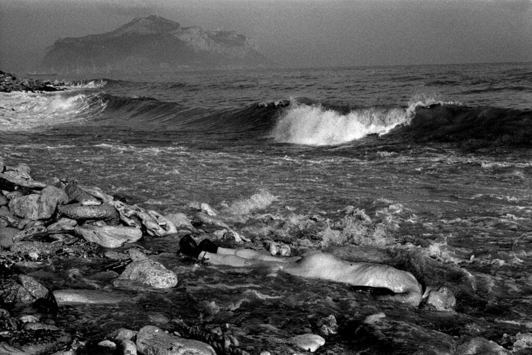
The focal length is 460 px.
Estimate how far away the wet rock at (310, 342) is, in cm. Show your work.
Opposite edges: (293, 336), (322, 346)
Physical span ≈ 24.9 cm
Apparent span = sqrt((322 - 293)^2 + (346 - 336)^2) = 31 px
Distance from the camera = focal length * physical span / apparent span = 460 * 24.9 / 31 = 369.5 cm
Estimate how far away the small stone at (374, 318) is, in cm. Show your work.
Opposite edges: (363, 322), (384, 313)
Physical span ≈ 20.9 cm
Apparent span = sqrt((384 - 363)^2 + (322 - 313)^2) = 23 px
Distance from the camera = focal length * physical span / apparent span = 460 * 20.9 / 23 = 418.0 cm
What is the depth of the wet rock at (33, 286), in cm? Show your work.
Opposite edges: (18, 275), (45, 296)
Physical span ≈ 33.2 cm
Apparent span = sqrt((45 - 18)^2 + (296 - 275)^2) = 34 px
Distance from the camera = focal length * physical span / apparent span = 460 * 33.2 / 34 = 449.2 cm
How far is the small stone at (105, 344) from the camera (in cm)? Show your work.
Opposite edges: (98, 343), (116, 346)
Physical span ≈ 14.5 cm
Apparent span = sqrt((116 - 98)^2 + (346 - 343)^2) = 18 px
Distance from the camera = focal length * physical span / apparent span = 460 * 14.5 / 18 = 370.6 cm
